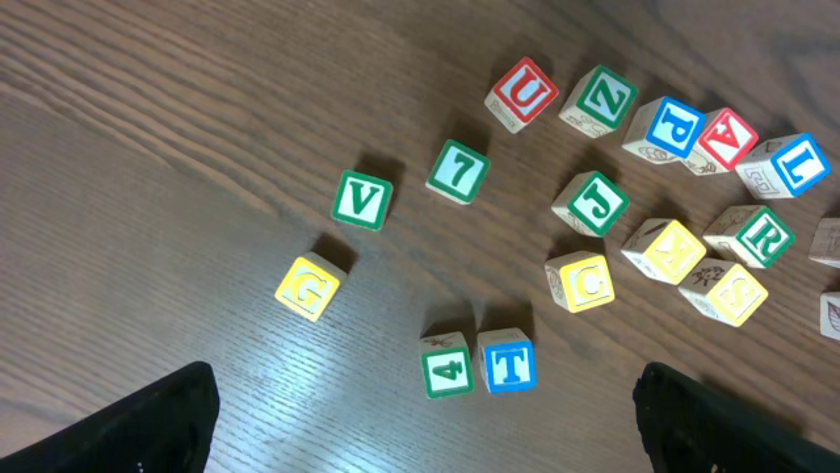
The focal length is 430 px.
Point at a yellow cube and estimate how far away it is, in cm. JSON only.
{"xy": [313, 280], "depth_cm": 25.7}
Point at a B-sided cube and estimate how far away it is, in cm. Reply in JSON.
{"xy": [591, 204], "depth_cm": 26.0}
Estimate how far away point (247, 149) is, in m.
0.282
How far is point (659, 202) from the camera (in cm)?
29.2
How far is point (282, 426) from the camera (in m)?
0.293
